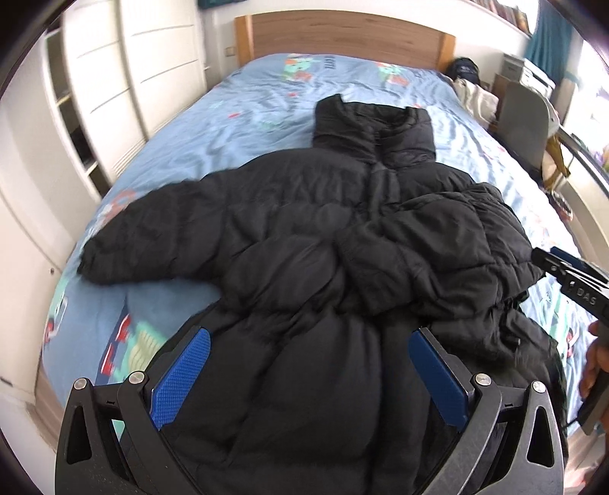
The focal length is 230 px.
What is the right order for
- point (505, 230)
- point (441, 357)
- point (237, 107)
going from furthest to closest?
point (237, 107) > point (505, 230) > point (441, 357)

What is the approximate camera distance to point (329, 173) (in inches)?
14.99

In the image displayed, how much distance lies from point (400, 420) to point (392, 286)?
14.2 cm

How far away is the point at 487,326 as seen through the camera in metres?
0.19

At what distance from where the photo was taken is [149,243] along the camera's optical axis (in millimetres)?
299

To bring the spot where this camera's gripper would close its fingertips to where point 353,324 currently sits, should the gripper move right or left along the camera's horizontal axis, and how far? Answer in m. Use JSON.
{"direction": "right", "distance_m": 0.045}

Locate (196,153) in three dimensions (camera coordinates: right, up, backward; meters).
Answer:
(-0.304, 0.279, -0.533)

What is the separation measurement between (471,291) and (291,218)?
245 mm

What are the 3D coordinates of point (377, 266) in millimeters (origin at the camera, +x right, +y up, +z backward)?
(77, -11, -255)

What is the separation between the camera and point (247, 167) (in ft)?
1.32

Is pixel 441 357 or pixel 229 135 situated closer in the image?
pixel 441 357

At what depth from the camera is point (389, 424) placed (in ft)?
0.52

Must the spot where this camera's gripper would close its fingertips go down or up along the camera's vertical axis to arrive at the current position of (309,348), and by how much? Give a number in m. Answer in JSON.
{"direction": "down", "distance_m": 0.050}

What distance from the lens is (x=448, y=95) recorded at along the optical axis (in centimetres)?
100.3

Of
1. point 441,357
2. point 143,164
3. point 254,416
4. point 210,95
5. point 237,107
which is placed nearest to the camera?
point 441,357

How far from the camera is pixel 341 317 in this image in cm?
23.3

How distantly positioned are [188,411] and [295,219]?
0.27 meters

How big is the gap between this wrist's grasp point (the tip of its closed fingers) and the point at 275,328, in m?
0.11

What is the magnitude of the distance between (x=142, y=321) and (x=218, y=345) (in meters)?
0.18

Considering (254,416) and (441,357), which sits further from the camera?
(254,416)

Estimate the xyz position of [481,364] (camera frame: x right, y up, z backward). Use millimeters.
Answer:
(186, -116, -179)

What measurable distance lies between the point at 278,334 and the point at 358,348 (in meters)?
0.08

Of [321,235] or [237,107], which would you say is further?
[237,107]

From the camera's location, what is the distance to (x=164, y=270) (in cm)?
28.7

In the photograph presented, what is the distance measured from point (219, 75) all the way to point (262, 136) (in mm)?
1677

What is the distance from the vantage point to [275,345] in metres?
0.22

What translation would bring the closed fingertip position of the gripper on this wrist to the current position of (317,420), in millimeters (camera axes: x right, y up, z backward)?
(7, -102, -28)
